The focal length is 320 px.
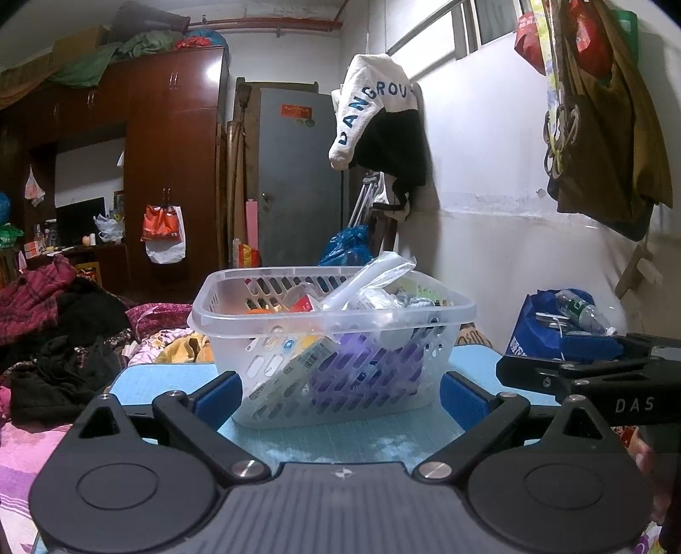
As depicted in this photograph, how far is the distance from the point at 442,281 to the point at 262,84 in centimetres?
242.4

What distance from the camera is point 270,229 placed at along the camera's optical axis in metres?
2.601

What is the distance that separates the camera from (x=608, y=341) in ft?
0.594

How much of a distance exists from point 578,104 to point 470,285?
0.829 metres

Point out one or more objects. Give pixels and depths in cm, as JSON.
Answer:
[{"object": "blue table", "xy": [349, 439], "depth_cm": 29.4}, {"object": "full slotted basket", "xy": [333, 317], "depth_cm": 25.9}]

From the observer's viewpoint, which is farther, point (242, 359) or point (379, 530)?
point (242, 359)

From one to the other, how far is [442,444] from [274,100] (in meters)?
2.786

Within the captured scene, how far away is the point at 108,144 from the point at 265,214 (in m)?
1.706

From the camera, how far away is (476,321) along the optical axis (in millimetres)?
1120

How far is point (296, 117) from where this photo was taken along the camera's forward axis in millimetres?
2364

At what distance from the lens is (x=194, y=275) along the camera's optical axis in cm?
224.3

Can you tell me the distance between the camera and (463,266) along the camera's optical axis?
118.0 centimetres

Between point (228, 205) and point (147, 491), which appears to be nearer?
point (147, 491)

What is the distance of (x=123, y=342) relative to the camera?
1.030 meters

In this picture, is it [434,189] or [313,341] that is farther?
[434,189]

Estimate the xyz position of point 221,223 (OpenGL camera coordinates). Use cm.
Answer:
(-94.4, 62.3, -232.0)

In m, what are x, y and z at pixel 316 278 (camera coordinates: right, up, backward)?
(-0.033, 0.033, -0.426)

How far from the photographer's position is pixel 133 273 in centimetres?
208.6
